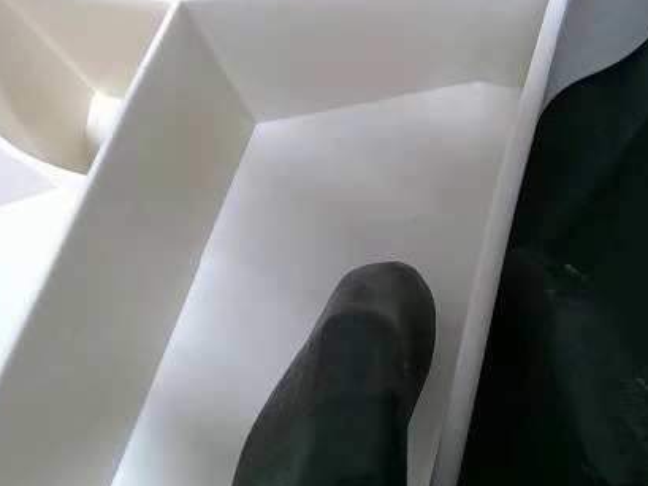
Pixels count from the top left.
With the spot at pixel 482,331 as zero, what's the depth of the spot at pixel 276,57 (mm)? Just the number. 56
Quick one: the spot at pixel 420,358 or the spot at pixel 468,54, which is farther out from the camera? spot at pixel 468,54
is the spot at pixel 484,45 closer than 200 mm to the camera yes
